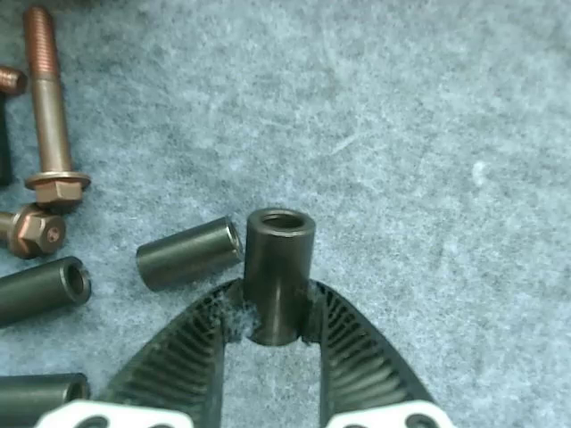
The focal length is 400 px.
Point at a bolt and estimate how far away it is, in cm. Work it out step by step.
Position in the image: (32, 232)
Endpoints: (33, 204), (33, 258)
Apparent span = 258 - 204 = 54 px
Actual span ≈ 1.9 cm
Depth = focal length · actual span / apparent span = 400 · 1.9 / 54 = 14.1 cm
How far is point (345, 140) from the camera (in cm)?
15.6
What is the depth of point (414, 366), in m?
0.154
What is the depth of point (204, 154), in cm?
15.4
